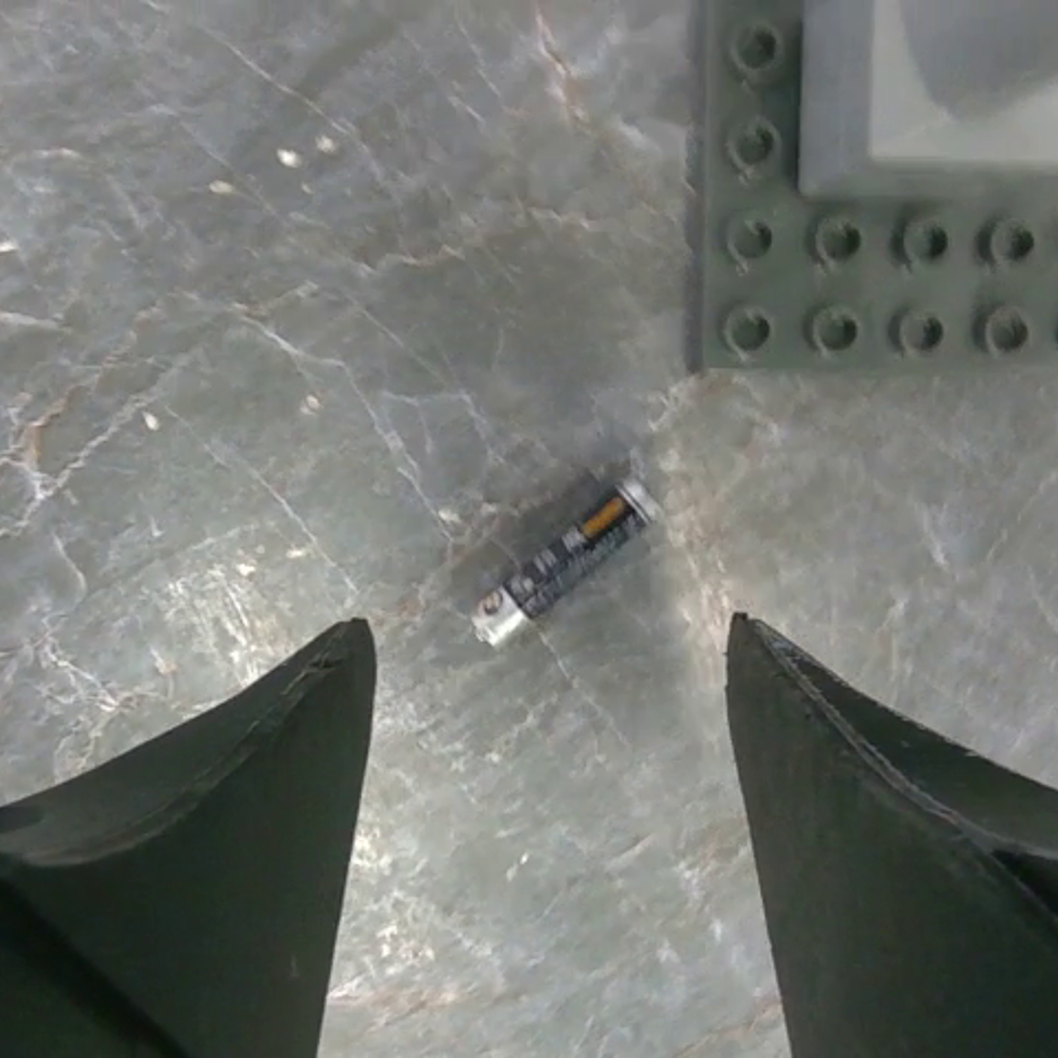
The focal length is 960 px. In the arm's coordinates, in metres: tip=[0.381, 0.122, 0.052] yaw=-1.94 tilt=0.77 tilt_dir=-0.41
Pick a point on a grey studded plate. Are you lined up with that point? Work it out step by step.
Grey studded plate: pixel (1039, 265)
Where the gripper would land if it went straight down: (544, 603)
Error right in the picture ≈ 0.093 m
Error up in the picture ≈ 0.063 m
Picture right, in the arm's axes = (cos(yaw), sin(yaw)) = (cos(-1.94), sin(-1.94)) = (-0.361, -0.933)
Picture up, in the arm's axes = (-sin(yaw), cos(yaw)) = (0.933, -0.361)
Move = error right × picture right + error up × picture up = 0.093 × (-0.361, -0.933) + 0.063 × (0.933, -0.361) = (0.025, -0.110) m
New position = tip + move = (0.381, 0.122) + (0.025, -0.110) = (0.406, 0.012) m
Distance to move = √(0.025² + (-0.110)²) = 0.113 m
Lined up (within 0.02 m)? 0.113 ≥ 0.02, so no
